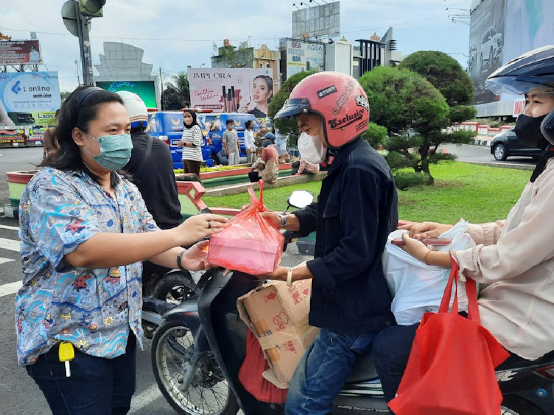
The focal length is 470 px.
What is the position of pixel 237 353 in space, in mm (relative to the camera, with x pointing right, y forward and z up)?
(-214, 2521, -783)

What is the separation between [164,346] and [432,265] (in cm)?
194

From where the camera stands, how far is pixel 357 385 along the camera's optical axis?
85.4 inches

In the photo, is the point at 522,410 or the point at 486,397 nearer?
the point at 486,397

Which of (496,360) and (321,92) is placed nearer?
(496,360)

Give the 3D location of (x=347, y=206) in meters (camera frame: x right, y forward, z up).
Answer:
(0.28, 1.89, 0.00)

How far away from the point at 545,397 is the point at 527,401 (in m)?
0.07

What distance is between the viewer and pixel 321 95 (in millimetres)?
2014

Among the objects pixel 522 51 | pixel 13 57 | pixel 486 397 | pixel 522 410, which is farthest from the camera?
pixel 13 57

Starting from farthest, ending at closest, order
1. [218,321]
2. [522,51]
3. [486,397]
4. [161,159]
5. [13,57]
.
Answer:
1. [13,57]
2. [522,51]
3. [161,159]
4. [218,321]
5. [486,397]

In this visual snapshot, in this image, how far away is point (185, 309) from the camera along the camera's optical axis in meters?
2.79

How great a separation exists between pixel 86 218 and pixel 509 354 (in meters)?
1.66

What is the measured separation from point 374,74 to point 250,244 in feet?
27.8

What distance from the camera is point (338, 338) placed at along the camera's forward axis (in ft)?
6.74

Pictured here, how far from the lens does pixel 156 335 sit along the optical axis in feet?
10.0

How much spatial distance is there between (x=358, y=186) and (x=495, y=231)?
0.80 meters

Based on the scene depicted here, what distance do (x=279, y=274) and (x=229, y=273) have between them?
57 centimetres

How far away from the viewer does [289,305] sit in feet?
7.49

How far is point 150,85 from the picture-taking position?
34.8m

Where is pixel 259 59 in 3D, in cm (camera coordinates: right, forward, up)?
(-225, 6006, 1892)

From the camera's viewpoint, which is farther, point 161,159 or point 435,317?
point 161,159

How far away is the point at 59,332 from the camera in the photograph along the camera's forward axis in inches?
70.6

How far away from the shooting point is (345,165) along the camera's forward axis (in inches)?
77.7
